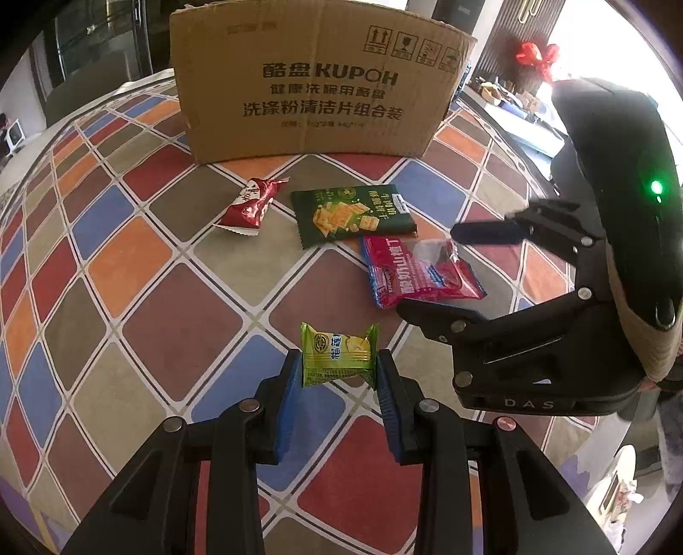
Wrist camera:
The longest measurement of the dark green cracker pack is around 8.3 cm.
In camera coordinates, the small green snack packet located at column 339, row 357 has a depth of 11.4 cm.
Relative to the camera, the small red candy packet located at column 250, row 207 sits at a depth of 16.0 cm.
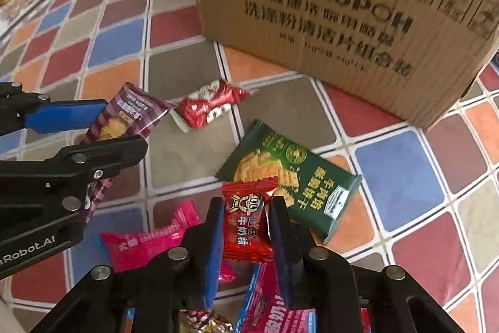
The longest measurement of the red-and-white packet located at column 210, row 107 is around 5.3 cm.
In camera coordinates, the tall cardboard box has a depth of 14.6 cm.
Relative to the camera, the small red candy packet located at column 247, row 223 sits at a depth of 10.5 cm.
